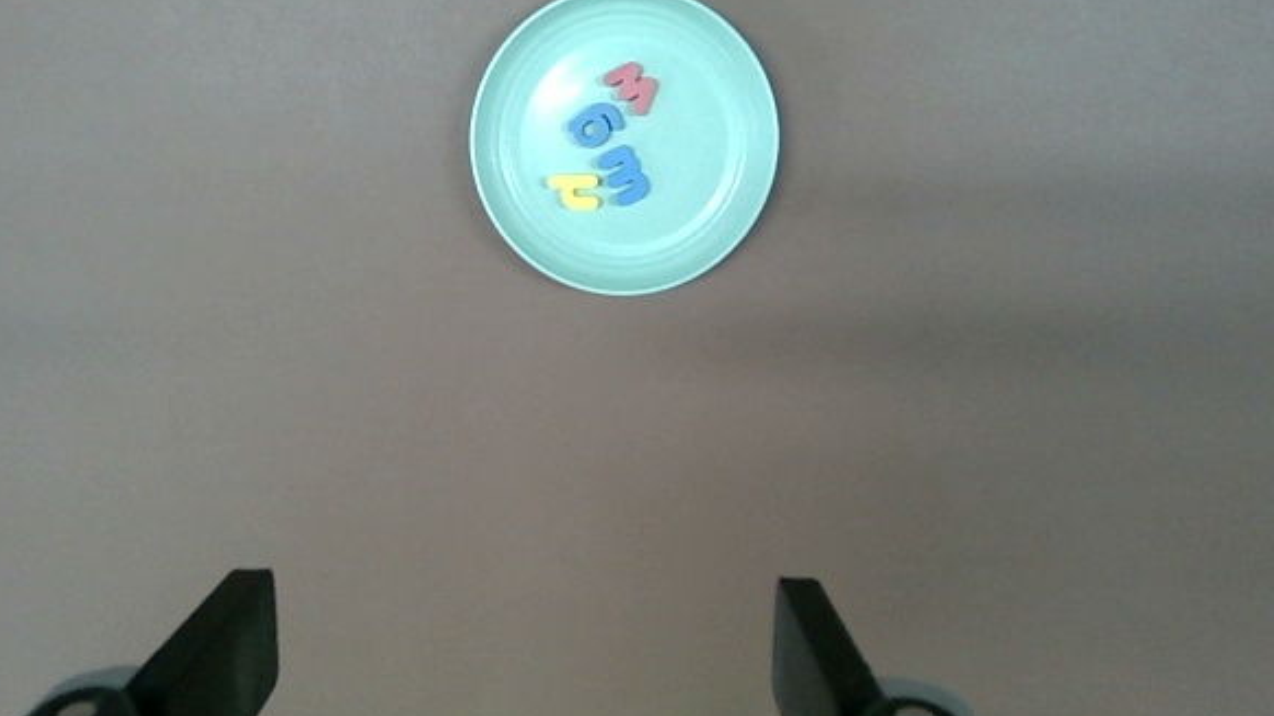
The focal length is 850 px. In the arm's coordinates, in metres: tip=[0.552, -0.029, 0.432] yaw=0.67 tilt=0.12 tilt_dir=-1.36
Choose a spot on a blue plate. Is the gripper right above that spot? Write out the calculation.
Blue plate: at (624, 119)
Where the gripper would land: (597, 268)
Error right in the picture ≈ 0.019 m
Error up in the picture ≈ 0.100 m
Picture right, in the arm's axes = (cos(yaw), sin(yaw)) = (cos(0.67), sin(0.67)) = (0.784, 0.621)
Picture up, in the arm's axes = (-sin(yaw), cos(yaw)) = (-0.621, 0.784)
Move = error right × picture right + error up × picture up = 0.019 × (0.784, 0.621) + 0.100 × (-0.621, 0.784) = (-0.047, 0.090) m
Target = tip + move = (0.552, -0.029) + (-0.047, 0.090) = (0.505, 0.061) m
Distance to move = √((-0.047)² + 0.090²) = 0.102 m
Lined up (within 0.02 m)? 0.102 ≥ 0.02, so no
